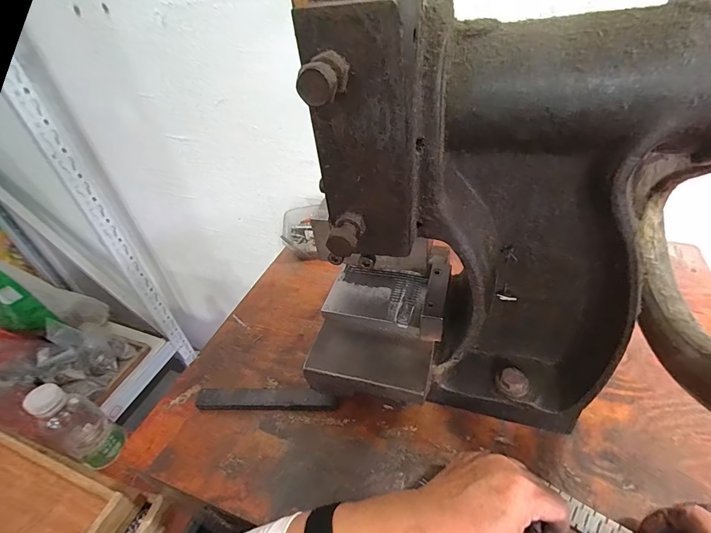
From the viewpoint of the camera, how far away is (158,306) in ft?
3.45

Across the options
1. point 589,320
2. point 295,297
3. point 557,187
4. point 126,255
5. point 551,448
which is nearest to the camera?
point 557,187

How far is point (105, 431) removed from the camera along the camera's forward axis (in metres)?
0.55

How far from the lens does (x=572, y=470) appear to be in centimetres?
31.0

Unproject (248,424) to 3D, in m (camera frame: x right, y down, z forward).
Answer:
(-0.111, 0.164, 0.372)

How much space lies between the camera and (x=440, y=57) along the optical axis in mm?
192

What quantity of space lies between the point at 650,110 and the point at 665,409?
30.8 cm

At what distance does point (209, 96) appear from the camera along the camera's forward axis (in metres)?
0.67

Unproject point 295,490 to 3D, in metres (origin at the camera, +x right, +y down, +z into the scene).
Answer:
(-0.054, 0.202, 0.323)

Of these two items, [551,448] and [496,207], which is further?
[551,448]

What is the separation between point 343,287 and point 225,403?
180 millimetres

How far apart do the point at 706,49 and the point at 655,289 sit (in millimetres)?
188

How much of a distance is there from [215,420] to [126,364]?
86.6cm

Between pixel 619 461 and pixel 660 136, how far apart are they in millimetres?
280

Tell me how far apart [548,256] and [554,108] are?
12.7 cm

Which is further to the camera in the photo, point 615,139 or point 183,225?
point 183,225

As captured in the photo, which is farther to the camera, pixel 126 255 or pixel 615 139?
pixel 126 255

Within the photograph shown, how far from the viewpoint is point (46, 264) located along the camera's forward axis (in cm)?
110.3

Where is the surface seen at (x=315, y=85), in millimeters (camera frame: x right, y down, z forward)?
(-18, -80, 158)

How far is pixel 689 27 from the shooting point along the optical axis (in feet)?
0.55

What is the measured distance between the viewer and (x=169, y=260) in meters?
0.99

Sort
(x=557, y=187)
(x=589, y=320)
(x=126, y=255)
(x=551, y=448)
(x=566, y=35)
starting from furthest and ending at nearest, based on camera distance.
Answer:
(x=126, y=255), (x=551, y=448), (x=589, y=320), (x=557, y=187), (x=566, y=35)

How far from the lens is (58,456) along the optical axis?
501 mm
